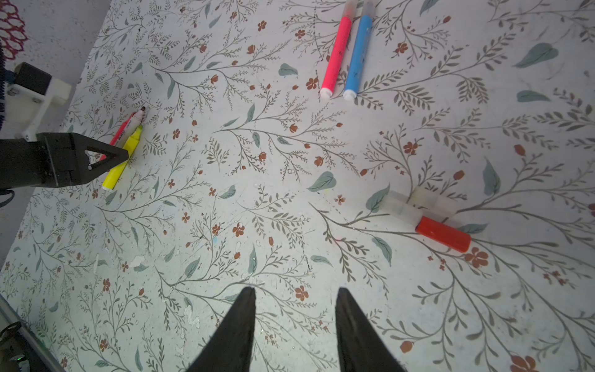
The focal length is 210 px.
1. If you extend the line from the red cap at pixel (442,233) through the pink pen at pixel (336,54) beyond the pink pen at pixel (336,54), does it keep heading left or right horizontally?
Left
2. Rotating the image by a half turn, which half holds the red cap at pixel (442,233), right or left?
Left
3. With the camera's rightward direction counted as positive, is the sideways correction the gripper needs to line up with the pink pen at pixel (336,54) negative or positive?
Positive
